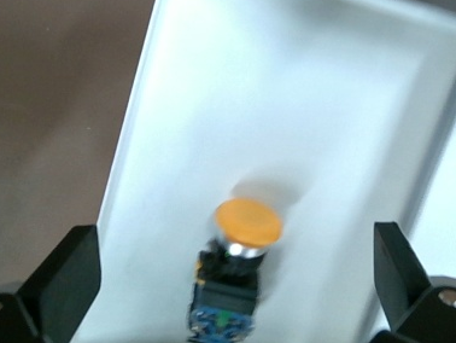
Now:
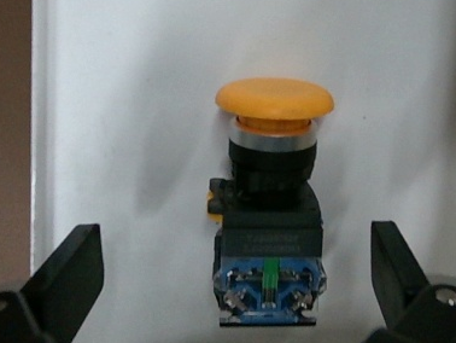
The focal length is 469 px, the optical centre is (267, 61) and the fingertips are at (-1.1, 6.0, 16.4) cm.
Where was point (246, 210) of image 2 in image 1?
[218, 282]
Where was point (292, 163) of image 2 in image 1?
[249, 263]
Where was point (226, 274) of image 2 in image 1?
[197, 313]
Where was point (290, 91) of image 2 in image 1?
[257, 222]
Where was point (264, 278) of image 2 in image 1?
[218, 320]
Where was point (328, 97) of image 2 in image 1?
[278, 230]
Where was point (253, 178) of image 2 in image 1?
[225, 266]
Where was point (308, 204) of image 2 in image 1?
[252, 285]
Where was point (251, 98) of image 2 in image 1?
[235, 223]
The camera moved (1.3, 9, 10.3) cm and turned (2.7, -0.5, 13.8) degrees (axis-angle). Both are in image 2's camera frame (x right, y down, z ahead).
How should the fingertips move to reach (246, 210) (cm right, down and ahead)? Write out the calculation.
Match in image 1: (218, 282)
Lens distortion: small
Corrected for the turn = (218, 282) rotated by (-2.7, 0.5, -13.8) degrees = (279, 314)
Disparity in y = 314 - 210 = 104 px
Pixels from centre = 314 - 61 = 253 px
Depth = (focal length × move down - pixels from centre × move ahead) / disparity = (469 × 9 - 253 × 10.3) / 104 = (4221 - 2605.9) / 104 = 1615.1 / 104 = 15.5 cm
Right of the camera = (x - centre x) × depth / focal length = (246 - 267) × 15.5 / 469 = -0.7 cm
Down from the camera = (y - centre y) × depth / focal length = (210 - 61) × 15.5 / 469 = 4.9 cm
Offset = (right, down, depth) - fingertips = (-0.7, 4.9, 15.5) - (-1.1, 6.0, 16.4) = (0.4, -1.1, -0.9) cm
Between the fingers? maybe
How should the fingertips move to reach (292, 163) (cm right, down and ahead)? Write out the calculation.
Match in image 1: (249, 263)
Lens distortion: small
Corrected for the turn = (249, 263) rotated by (-2.7, 0.5, -13.8) degrees = (305, 288)
Disparity in y = 288 - 163 = 125 px
Pixels from centre = 288 - 61 = 227 px
Depth = (focal length × move down - pixels from centre × move ahead) / disparity = (469 × 9 - 227 × 10.3) / 125 = (4221 - 2338.1) / 125 = 1882.9 / 125 = 15.1 cm
Right of the camera = (x - centre x) × depth / focal length = (292 - 267) × 15.1 / 469 = 0.8 cm
Down from the camera = (y - centre y) × depth / focal length = (163 - 61) × 15.1 / 469 = 3.3 cm
Offset = (right, down, depth) - fingertips = (0.8, 3.3, 15.1) - (-1.1, 6.0, 16.4) = (1.9, -2.7, -1.3) cm
Between the fingers? no
